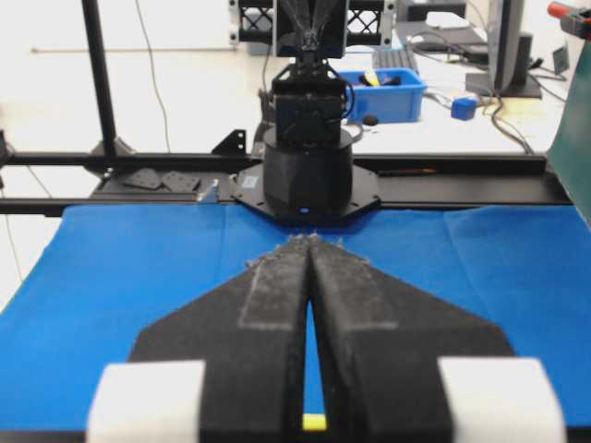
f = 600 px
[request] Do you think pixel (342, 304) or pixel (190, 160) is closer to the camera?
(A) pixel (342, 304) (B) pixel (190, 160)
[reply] (A)
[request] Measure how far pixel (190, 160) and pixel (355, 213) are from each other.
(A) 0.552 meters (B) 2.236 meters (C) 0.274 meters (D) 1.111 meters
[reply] (C)
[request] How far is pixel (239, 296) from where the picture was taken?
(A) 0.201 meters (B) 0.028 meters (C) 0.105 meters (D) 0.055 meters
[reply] (C)
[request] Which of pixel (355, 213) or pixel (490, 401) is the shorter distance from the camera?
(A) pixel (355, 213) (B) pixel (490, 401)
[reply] (B)
